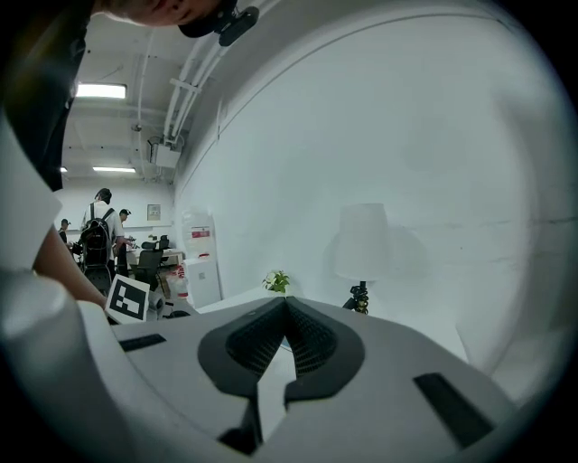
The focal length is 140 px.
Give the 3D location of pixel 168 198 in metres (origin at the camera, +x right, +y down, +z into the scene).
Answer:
(-4.083, -0.972, 3.621)

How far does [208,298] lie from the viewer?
1.122m

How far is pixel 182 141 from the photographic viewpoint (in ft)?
7.574

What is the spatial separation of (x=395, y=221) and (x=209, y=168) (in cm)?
170.6

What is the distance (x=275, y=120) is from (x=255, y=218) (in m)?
0.592

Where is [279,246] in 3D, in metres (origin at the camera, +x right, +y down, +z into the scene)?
(-0.054, 0.095, 0.676)

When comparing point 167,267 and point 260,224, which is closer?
point 260,224

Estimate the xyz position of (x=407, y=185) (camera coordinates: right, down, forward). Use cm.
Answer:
(35.5, -12.6, 32.7)

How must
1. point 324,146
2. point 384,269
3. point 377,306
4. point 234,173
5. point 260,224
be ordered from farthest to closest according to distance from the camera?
1. point 234,173
2. point 260,224
3. point 324,146
4. point 377,306
5. point 384,269

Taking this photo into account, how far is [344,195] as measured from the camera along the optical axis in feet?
1.520

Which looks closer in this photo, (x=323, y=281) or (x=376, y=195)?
(x=376, y=195)

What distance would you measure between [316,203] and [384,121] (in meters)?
0.395

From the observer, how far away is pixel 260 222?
76.2 centimetres

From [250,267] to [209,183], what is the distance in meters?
1.082

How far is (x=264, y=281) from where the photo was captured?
59.3cm

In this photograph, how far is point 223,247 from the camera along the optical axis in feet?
3.610

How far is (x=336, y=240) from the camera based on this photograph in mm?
488

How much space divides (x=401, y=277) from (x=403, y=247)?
0.095 meters

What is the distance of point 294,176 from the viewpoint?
1.975ft

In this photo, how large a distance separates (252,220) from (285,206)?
0.275m

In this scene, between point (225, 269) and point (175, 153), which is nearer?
point (225, 269)

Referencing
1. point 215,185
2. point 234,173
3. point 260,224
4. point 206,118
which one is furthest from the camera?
point 206,118

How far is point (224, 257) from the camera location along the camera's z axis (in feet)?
3.593
